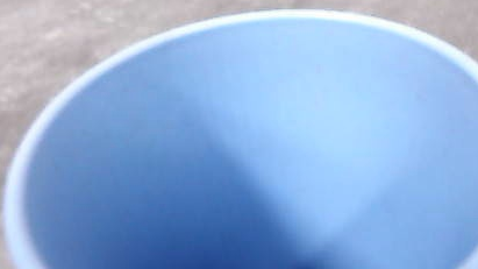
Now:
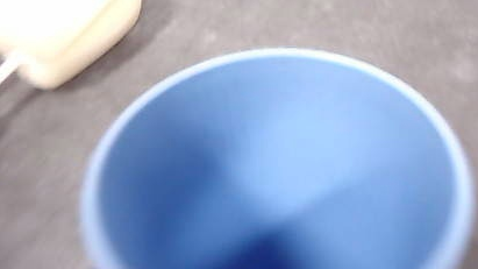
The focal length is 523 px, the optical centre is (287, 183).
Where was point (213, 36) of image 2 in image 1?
hidden
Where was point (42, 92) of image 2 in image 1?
hidden
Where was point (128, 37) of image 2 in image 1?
hidden
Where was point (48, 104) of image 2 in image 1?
hidden
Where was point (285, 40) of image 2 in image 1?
hidden
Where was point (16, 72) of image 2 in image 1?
hidden
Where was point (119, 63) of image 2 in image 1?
hidden
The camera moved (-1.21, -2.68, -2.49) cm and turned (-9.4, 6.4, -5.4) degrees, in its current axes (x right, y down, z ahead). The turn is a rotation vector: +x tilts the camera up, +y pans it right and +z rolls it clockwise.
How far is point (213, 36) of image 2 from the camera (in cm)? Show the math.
Match in image 1: hidden, so can't triangulate
Estimated depth ≈ 31.2 cm
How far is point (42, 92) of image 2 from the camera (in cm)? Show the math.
Match in image 1: hidden, so can't triangulate
Estimated depth ≈ 28.3 cm
